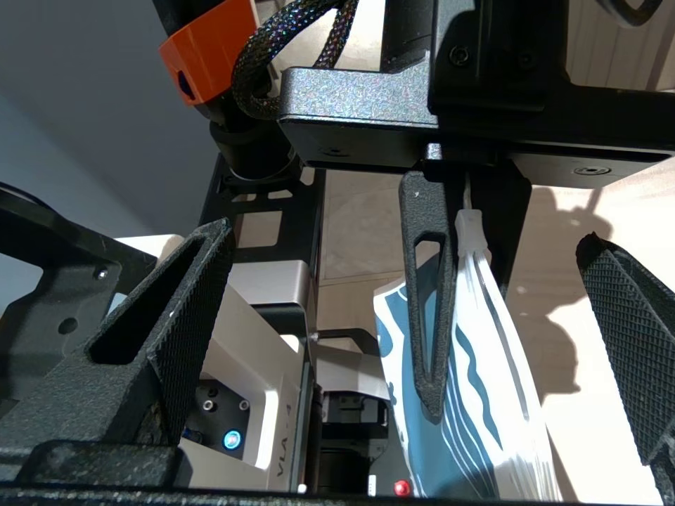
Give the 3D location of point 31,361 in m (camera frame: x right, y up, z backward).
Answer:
(-0.130, -0.046, -0.201)

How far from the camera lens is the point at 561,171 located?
0.515 feet

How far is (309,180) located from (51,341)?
399mm

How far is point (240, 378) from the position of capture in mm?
359

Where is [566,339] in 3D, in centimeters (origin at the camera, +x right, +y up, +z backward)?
(14.9, -5.6, -28.3)

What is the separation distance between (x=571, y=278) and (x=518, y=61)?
0.220 m

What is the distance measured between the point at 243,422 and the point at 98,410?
39.7 centimetres

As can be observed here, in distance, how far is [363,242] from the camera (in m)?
1.321

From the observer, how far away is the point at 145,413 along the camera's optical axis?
0.078 metres

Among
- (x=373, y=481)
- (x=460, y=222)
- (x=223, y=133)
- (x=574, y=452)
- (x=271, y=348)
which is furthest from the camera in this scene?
(x=373, y=481)

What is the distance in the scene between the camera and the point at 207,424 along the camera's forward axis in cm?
44.9

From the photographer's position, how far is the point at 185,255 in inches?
4.25

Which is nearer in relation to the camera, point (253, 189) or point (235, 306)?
point (235, 306)

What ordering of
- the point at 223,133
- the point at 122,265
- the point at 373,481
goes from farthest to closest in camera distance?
1. the point at 373,481
2. the point at 223,133
3. the point at 122,265

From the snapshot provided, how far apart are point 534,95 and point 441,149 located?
32mm

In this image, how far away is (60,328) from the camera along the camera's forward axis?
0.206 meters

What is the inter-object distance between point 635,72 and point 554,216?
0.172 meters

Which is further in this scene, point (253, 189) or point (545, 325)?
point (253, 189)

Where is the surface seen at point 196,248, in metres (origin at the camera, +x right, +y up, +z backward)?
(-0.034, 0.001, -0.112)

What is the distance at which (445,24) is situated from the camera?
0.129m

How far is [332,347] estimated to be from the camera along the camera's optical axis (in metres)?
0.902

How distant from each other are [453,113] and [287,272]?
370 millimetres

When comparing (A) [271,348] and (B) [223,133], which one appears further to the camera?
(B) [223,133]
